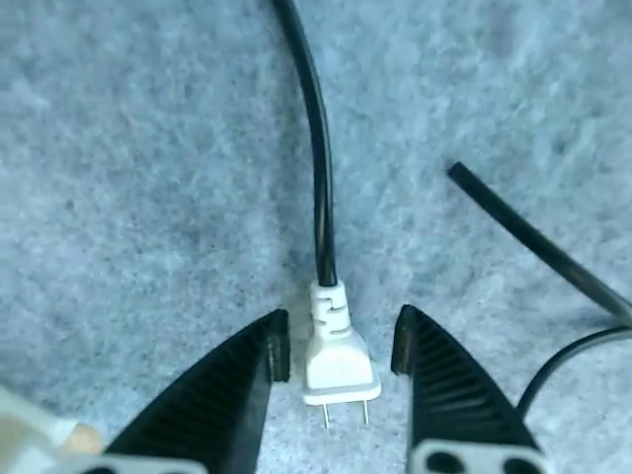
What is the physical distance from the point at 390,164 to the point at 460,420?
6.1 cm

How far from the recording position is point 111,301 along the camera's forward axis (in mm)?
131

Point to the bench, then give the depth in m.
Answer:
[128,178], 0.114 m

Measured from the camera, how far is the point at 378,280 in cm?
12.8

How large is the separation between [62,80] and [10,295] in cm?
6.7

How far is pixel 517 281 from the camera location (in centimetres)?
12.8

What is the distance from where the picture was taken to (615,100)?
0.105 m

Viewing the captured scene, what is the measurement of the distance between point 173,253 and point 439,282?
76 mm

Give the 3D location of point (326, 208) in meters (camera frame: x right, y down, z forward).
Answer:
(0.000, -0.007, 0.114)

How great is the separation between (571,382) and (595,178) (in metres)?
0.071

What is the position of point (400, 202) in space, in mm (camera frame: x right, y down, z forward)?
(19, -9, 117)

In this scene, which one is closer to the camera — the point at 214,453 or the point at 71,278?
the point at 214,453

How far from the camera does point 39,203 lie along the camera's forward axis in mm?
117

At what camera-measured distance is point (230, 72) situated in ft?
0.338

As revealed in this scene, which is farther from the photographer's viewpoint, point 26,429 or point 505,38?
point 26,429

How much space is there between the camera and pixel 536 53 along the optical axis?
3.97 inches

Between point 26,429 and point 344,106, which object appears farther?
point 26,429

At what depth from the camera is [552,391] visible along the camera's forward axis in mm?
147

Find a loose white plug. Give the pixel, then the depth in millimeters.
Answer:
(338, 355), 124 millimeters
